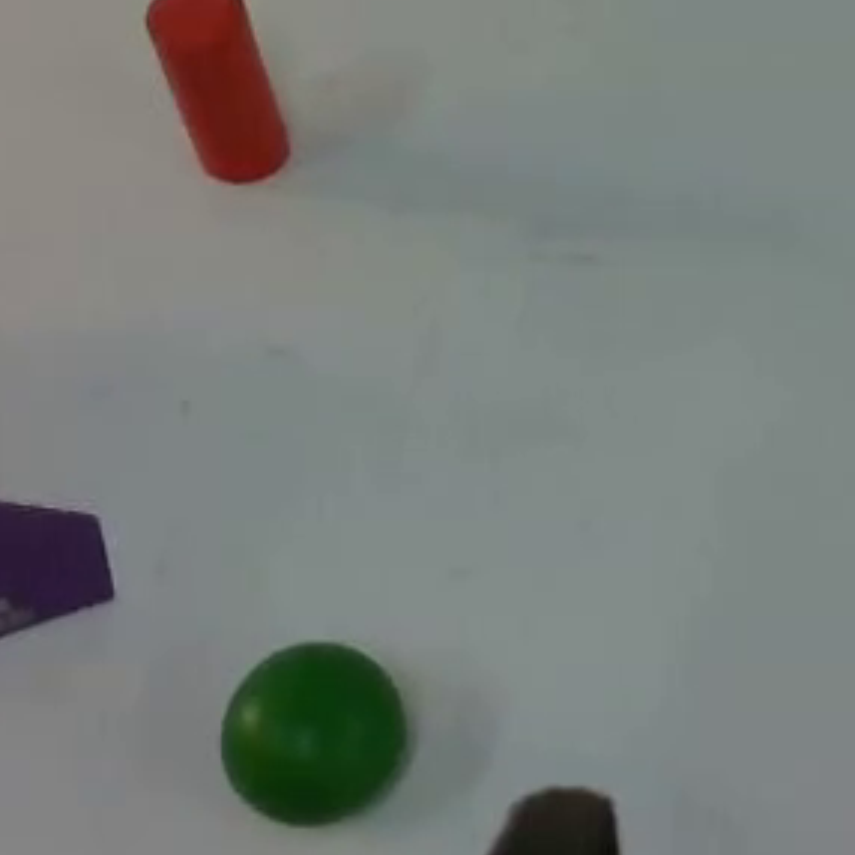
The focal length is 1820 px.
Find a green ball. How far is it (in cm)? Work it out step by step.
Position in the image: (318, 718)
Edges: (222, 733), (408, 733)
Apparent size = 408 − 222 = 186 px
Real size ≈ 4.4 cm
Distance = focal length × real size / apparent size = 1820 × 4.4 / 186 = 43.1 cm
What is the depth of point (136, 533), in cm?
51.1
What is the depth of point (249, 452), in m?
0.527
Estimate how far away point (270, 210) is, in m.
0.583
